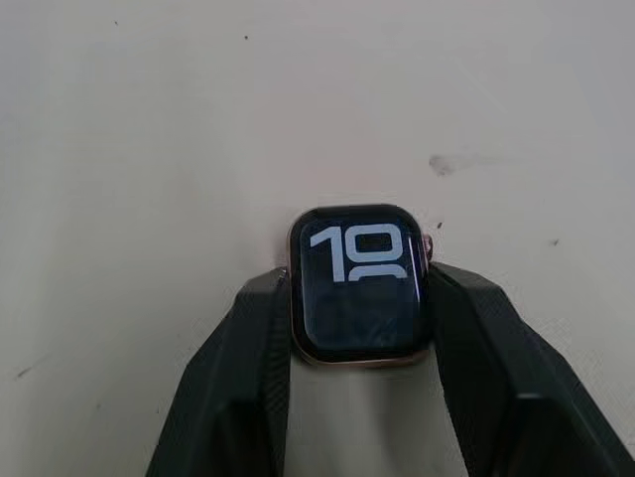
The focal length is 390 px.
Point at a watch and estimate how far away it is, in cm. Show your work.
Location: (358, 258)
Edges: (356, 206), (363, 365)
Size in the image = √((363 - 356)² + (365 - 206)²) = 159 px
True size ≈ 3.9 cm
Distance = focal length × true size / size in the image = 390 × 3.9 / 159 = 9.6 cm
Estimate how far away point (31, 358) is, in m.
0.10
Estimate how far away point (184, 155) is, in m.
0.13
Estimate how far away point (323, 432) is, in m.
0.10
